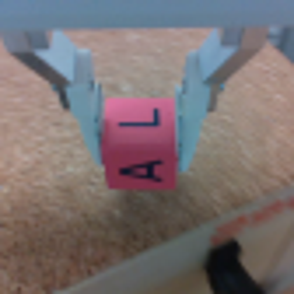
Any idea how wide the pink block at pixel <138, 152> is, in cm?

3.5 centimeters.

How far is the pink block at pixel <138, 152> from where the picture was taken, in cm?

18.6 centimeters.

